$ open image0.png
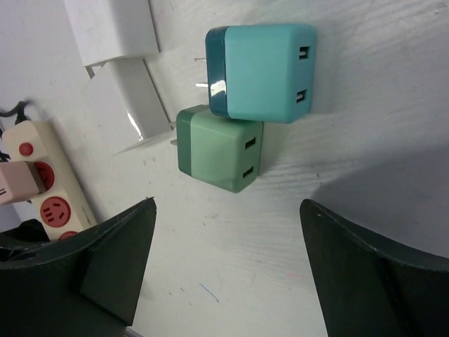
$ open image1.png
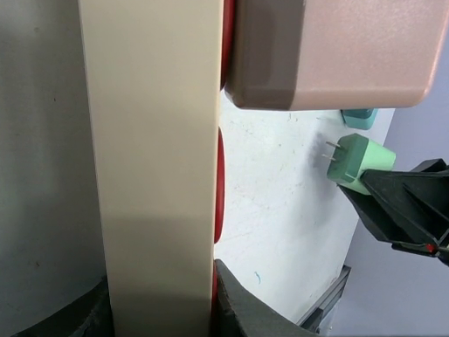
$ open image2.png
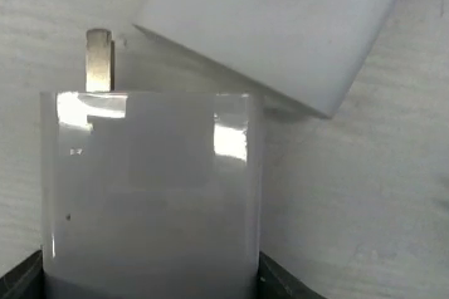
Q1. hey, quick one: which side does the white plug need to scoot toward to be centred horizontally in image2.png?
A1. Right

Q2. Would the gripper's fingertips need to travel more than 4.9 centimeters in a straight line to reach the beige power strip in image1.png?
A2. Yes

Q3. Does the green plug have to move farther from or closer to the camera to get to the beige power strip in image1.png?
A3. Closer

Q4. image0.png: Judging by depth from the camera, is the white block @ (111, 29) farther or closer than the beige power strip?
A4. Closer

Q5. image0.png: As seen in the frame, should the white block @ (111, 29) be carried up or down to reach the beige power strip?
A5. Down

